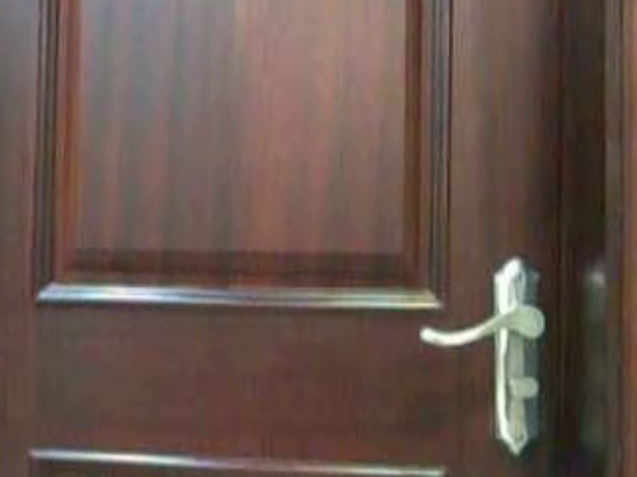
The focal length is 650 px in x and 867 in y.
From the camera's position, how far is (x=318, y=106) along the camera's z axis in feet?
2.36

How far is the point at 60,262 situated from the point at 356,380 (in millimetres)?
344

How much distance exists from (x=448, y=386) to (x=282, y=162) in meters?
0.25

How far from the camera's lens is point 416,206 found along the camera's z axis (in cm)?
71.6

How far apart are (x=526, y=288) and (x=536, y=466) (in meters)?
0.14

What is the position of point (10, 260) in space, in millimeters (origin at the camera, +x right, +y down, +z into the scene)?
(-349, 18, 697)

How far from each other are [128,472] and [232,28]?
1.271 feet

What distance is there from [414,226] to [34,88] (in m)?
0.44

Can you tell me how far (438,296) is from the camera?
711 mm

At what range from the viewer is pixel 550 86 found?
0.73m

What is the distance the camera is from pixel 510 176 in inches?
28.34

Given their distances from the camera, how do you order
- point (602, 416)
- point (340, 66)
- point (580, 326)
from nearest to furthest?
point (602, 416)
point (580, 326)
point (340, 66)

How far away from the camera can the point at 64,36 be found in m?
0.72

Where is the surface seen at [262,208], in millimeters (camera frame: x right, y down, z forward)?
(-63, -24, 712)

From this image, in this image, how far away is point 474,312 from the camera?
711 mm

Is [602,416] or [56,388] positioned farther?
[56,388]

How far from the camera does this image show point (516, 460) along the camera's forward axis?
2.302 feet

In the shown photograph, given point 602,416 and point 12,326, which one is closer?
point 602,416

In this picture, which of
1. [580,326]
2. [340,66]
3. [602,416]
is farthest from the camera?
[340,66]

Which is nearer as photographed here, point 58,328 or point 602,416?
point 602,416

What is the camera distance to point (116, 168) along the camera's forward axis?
0.71m

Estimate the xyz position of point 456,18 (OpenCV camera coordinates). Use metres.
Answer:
(0.145, -0.176, 0.729)

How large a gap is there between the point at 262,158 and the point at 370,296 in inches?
6.41
